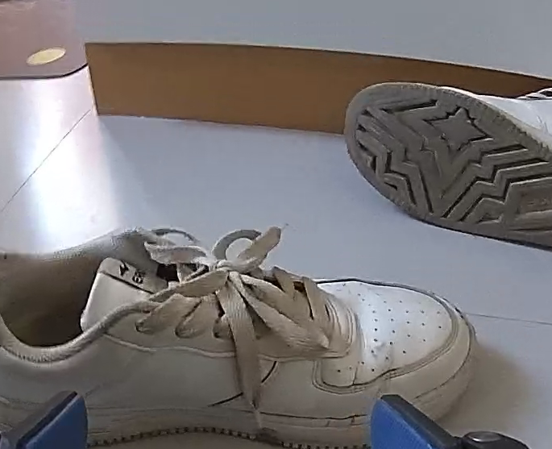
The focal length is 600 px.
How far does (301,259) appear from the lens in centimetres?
44.7

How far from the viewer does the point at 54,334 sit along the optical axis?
306mm

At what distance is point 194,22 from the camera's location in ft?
1.748

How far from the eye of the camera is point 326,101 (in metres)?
0.567

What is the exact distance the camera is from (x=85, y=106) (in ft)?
2.151

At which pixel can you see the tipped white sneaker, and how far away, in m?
[522, 168], 0.423 m

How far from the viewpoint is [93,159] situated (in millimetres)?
565

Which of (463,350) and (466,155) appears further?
(466,155)

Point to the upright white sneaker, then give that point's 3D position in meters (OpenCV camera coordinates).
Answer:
(225,344), at (-0.024, 0.056, 0.275)

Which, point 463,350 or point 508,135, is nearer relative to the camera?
point 463,350

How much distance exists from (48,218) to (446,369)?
1.154ft

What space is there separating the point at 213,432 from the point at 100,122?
1.331 feet

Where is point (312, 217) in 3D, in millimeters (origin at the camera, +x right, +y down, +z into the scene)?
(29, -6, 487)

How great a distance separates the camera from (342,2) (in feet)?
1.619

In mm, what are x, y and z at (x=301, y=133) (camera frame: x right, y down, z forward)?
(26, -91, 592)

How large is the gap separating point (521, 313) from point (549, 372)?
0.054m

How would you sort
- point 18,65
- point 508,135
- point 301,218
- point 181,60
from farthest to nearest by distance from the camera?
point 18,65 > point 181,60 > point 301,218 > point 508,135

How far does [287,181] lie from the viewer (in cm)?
52.6

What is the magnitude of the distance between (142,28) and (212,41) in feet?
0.231
